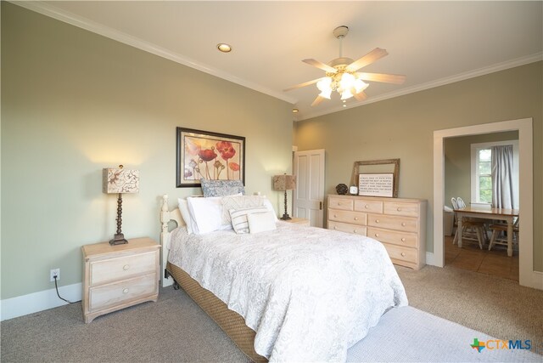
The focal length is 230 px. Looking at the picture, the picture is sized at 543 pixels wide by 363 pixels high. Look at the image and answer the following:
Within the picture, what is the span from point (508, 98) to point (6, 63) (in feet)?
17.8

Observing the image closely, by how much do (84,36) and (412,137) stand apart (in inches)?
178

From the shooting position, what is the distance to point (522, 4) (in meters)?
1.97

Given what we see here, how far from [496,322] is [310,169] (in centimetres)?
361

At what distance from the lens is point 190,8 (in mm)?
2080

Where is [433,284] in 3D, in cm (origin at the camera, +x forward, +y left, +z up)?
(288, -203, -128)

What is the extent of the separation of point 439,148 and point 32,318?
5.18m

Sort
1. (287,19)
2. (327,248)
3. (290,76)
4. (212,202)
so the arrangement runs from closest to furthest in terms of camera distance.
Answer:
(327,248), (287,19), (212,202), (290,76)

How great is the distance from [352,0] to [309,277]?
2229mm

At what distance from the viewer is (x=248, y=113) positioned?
367 centimetres

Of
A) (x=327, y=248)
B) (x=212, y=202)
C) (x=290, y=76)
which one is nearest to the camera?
(x=327, y=248)

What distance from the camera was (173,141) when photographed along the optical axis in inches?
114

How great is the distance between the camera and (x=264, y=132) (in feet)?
12.8

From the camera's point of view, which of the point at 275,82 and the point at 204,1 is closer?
the point at 204,1

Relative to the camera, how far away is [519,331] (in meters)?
1.96

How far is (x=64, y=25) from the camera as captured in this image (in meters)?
2.24

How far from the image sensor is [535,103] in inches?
109

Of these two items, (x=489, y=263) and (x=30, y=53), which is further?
(x=489, y=263)

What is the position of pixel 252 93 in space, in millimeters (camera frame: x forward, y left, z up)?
(3723, 309, 1427)

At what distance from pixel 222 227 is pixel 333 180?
2886mm

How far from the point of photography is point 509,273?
322 centimetres

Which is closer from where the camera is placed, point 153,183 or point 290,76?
point 153,183

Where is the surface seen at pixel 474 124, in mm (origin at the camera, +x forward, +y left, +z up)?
(3217, -2840, 795)
